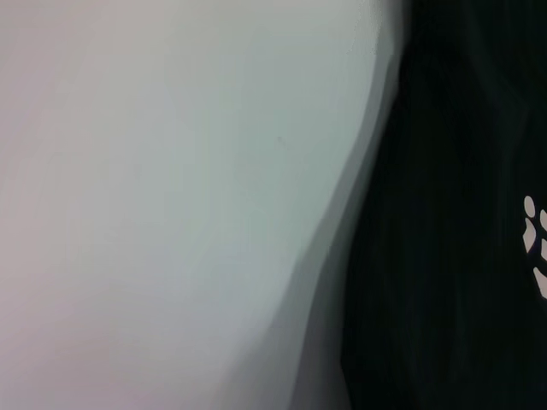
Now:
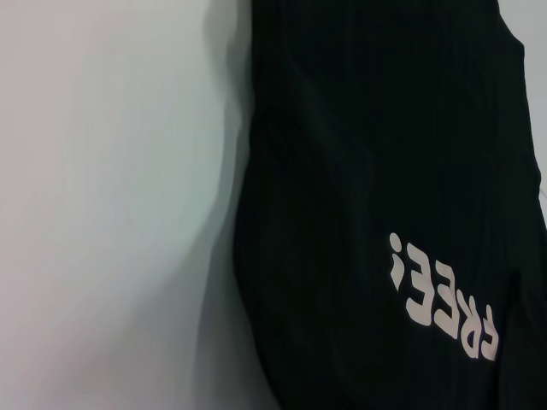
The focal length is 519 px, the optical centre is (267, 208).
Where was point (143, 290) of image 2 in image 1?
[285, 206]
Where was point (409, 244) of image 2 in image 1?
[543, 211]
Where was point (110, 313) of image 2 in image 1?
[255, 222]
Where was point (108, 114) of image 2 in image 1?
[270, 19]
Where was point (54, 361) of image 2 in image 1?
[203, 257]
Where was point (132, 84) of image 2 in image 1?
out of view
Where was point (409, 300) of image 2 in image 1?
[536, 269]
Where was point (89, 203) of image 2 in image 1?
[246, 109]
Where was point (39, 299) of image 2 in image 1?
[196, 194]
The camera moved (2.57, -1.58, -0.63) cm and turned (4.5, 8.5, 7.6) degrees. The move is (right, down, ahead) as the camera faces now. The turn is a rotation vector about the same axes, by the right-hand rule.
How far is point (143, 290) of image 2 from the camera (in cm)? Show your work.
Match in image 1: (285, 206)
Lens distortion: small
With the camera's turn undone = (285, 206) rotated by (-4.5, -8.5, -7.6) degrees = (210, 250)
Disparity in x = 210 - 143 = 67 px
Pixels from centre = 210 - 267 = -57 px
Depth = (focal length * move right - pixels from centre * move ahead) / disparity = (519 * 2.57 - (-57) * (-0.63)) / 67 = (1333.83 - 35.91) / 67 = 1297.92 / 67 = 19.4 cm
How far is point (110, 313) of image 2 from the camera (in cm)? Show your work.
Match in image 1: (255, 222)
Lens distortion: small
With the camera's turn undone = (255, 222) rotated by (-4.5, -8.5, -7.6) degrees = (182, 270)
Disparity in x = 182 - 110 = 72 px
Pixels from centre = 182 - 267 = -85 px
Depth = (focal length * move right - pixels from centre * move ahead) / disparity = (519 * 2.57 - (-85) * (-0.63)) / 72 = (1333.83 - 53.55) / 72 = 1280.28 / 72 = 17.8 cm
